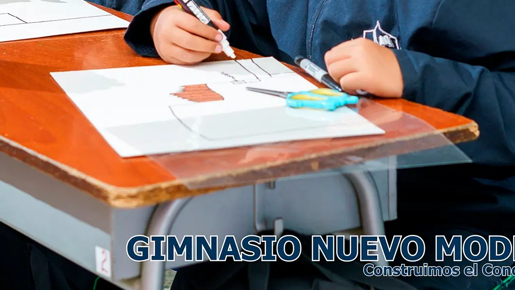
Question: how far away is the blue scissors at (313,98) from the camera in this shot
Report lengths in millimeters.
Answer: It's 1640 mm away.

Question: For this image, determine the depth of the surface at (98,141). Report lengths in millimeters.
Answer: It's about 1568 mm away.

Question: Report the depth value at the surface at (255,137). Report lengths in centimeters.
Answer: Estimated at 155.1 cm.

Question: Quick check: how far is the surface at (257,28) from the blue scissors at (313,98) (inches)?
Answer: I'd say 15.6 in.

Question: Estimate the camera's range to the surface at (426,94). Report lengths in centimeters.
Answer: Maybe 167.3 cm.

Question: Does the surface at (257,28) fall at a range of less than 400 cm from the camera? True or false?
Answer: True.

